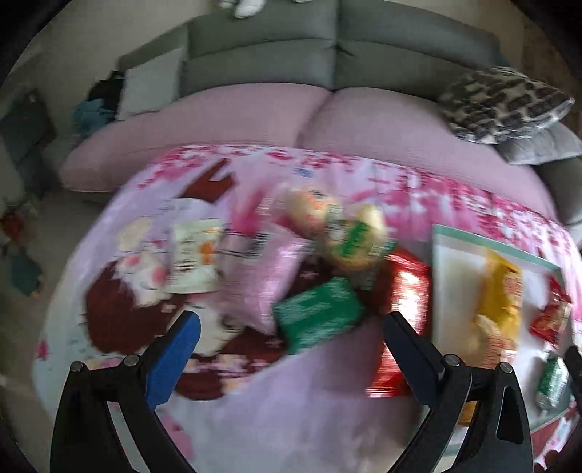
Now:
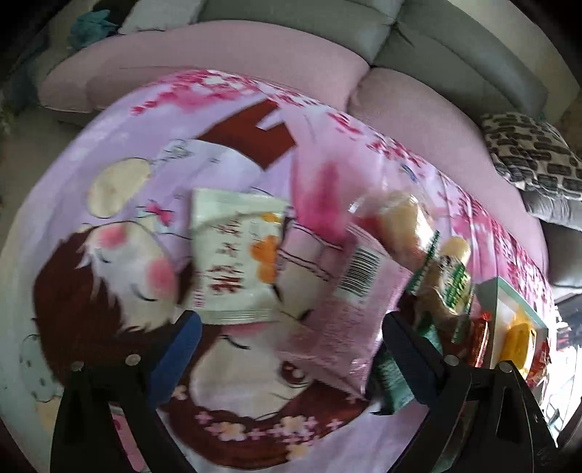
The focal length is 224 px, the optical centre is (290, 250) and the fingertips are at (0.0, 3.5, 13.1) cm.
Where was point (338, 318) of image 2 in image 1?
[238, 274]
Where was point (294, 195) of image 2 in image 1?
[233, 215]
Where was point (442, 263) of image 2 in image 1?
[334, 226]
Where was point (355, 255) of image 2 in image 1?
[255, 237]
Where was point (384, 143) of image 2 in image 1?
[315, 158]
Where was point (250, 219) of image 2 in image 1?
[199, 233]
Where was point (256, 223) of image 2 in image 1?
[202, 235]
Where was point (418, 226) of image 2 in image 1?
[308, 207]
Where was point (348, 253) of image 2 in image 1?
[255, 238]
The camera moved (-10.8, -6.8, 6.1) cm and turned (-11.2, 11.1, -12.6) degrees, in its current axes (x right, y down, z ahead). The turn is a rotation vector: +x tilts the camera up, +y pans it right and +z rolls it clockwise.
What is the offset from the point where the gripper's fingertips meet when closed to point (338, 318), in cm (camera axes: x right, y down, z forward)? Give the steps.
In image 1: (238, 274)
Lens distortion: small
With the camera's turn undone = (238, 274) rotated by (11.2, -11.1, 12.6) degrees = (190, 213)
Disparity in x = 190 - 338 = -148 px
Pixels from centre = 190 - 290 = -100 px
Depth = (focal length * move right - pixels from centre * move ahead) / disparity = (224 * (-10.8) - (-100) * 6.1) / (-148) = (-2419.2 - (-610)) / (-148) = -1809.2 / (-148) = 12.2 cm
Right of the camera ~ 2.8 cm
Down from the camera ~ 3.9 cm
From the fingertips = (right, down, depth) - fingertips = (2.8, 3.9, 12.2) - (0.0, 3.5, 13.1) = (2.8, 0.4, -0.9) cm
Would closing now pinch that exact spot? maybe
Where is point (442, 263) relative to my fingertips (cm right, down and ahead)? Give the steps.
In image 1: (334, 226)
Lens distortion: too large to triangulate
Depth ~ 14.3 cm
Right of the camera ~ 11.7 cm
Down from the camera ~ 1.0 cm
From the fingertips = (right, down, depth) - fingertips = (11.7, 1.0, 14.3) - (0.0, 3.5, 13.1) = (11.7, -2.5, 1.2) cm
Would closing now pinch that exact spot? no
